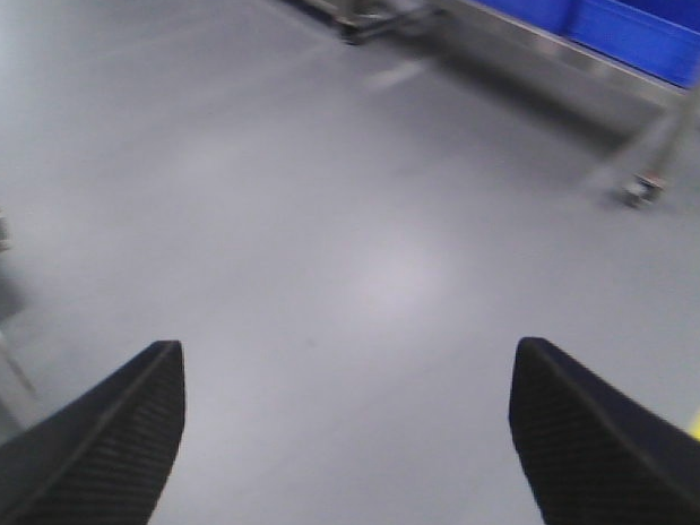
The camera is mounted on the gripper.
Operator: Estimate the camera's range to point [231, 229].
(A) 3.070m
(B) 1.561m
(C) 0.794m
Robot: (B)
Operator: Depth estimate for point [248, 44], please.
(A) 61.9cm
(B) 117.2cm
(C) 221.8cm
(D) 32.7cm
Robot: (C)
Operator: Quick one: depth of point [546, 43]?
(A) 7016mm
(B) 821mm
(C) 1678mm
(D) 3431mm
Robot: (C)
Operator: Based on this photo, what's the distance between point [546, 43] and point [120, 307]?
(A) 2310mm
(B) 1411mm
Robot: (B)
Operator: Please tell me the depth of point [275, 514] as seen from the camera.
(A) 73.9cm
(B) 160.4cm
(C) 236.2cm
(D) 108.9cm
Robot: (D)
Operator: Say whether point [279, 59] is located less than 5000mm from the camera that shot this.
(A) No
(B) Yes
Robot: (B)
